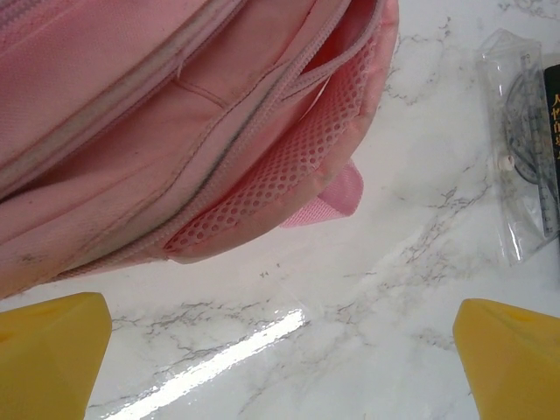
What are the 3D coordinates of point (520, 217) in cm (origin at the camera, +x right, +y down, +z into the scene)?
(20.7, 0.7, 28.7)

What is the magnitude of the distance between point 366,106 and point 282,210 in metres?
0.054

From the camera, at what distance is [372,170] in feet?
0.703

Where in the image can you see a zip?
[302,73]

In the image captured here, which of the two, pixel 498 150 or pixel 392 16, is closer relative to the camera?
pixel 392 16

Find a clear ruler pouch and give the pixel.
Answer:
[521, 149]

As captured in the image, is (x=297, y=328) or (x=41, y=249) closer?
(x=41, y=249)

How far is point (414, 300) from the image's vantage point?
0.233m

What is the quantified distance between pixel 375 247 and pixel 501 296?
0.145 metres

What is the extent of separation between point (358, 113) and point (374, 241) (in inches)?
4.29

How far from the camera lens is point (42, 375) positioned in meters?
0.070

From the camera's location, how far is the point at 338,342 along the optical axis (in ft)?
0.673

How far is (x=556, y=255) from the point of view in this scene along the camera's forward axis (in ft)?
1.033

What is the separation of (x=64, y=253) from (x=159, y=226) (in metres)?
0.025

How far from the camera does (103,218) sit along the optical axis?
91 mm

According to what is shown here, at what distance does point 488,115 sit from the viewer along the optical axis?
266mm

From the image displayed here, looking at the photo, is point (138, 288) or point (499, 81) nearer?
point (138, 288)

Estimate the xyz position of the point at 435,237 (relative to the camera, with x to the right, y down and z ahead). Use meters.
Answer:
(0.112, 0.020, 0.242)

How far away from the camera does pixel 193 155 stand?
0.100m
